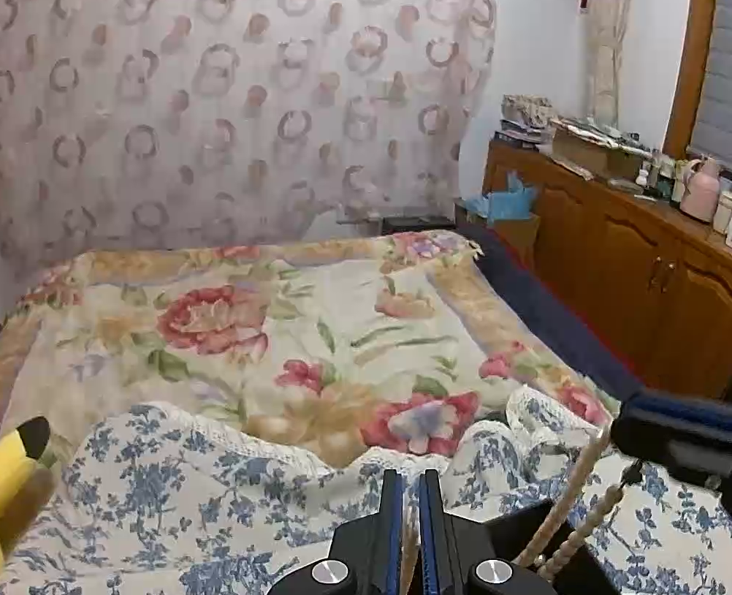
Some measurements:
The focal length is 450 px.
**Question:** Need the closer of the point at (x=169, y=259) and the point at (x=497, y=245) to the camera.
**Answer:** point at (x=169, y=259)

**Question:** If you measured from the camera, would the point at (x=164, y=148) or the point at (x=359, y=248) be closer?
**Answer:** point at (x=359, y=248)

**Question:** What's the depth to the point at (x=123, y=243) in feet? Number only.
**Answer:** 5.8

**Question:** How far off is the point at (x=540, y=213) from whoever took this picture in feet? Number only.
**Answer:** 6.0

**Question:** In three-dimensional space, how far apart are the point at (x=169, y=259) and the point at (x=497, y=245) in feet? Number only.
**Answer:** 3.3

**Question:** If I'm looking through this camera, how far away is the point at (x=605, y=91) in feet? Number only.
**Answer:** 5.7

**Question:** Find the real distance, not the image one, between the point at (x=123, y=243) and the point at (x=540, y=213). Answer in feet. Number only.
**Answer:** 5.9

